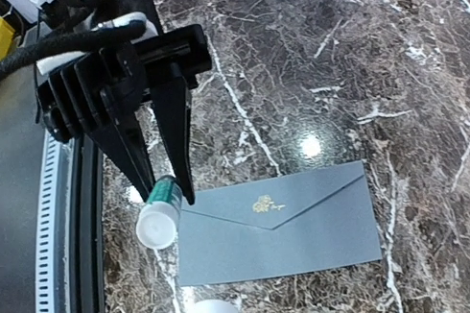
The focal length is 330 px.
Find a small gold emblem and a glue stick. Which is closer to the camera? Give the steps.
Small gold emblem: pixel (264, 204), depth ~ 35.4 cm
Glue stick: pixel (159, 214), depth ~ 14.5 cm
Comparison: 14.5 < 35.4
Closer to the camera: glue stick
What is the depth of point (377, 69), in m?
0.369
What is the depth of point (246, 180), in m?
0.375
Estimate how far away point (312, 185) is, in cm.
34.4
